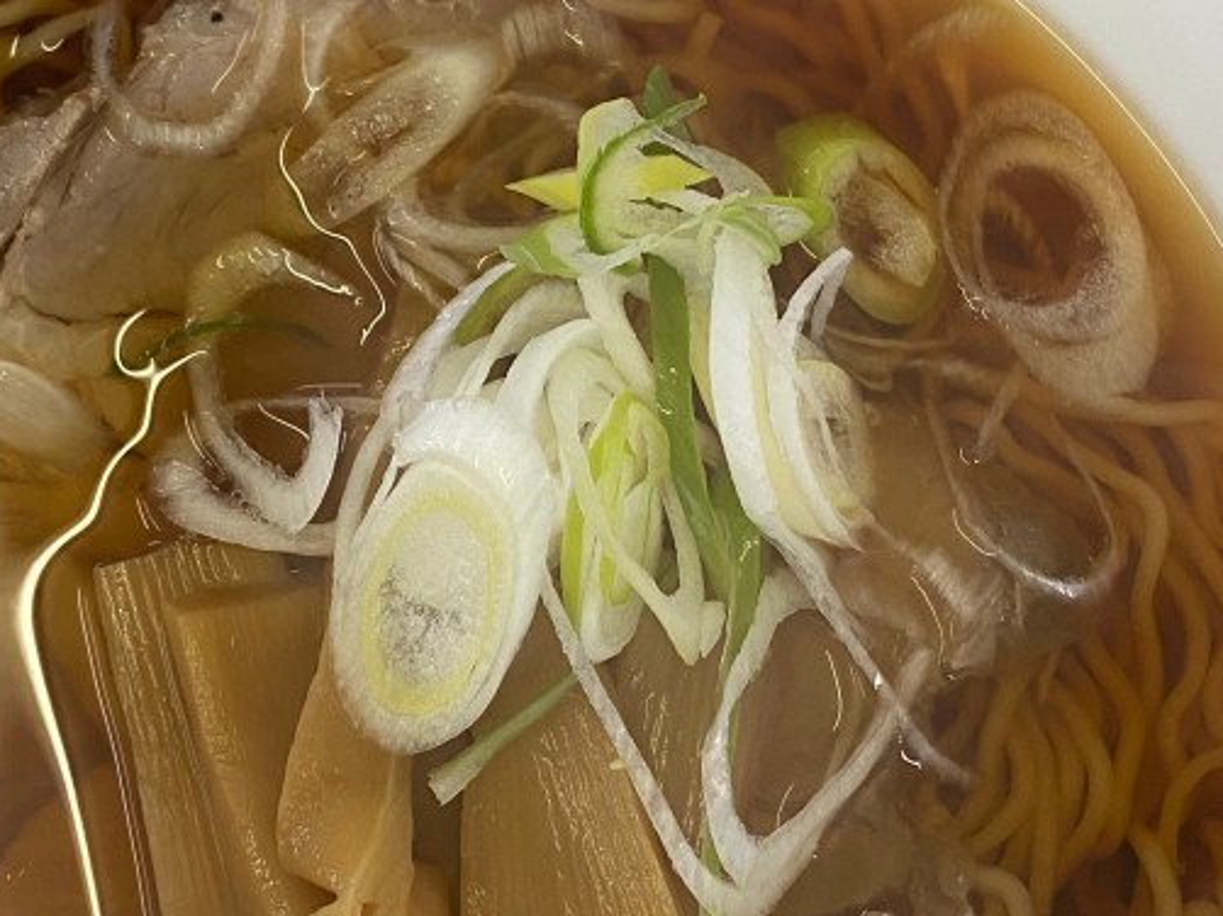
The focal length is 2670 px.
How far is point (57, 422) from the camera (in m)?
0.233
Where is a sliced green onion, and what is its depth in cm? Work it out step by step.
Location: (442, 576)
Endpoints: (388, 746), (493, 405)
Apparent size = sqrt((493 - 388)^2 + (746 - 405)^2) = 357 px
Real size ≈ 2.9 cm
Depth = focal length * real size / apparent size = 2670 * 2.9 / 357 = 21.7 cm
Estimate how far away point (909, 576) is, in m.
0.230
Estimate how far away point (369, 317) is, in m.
0.236
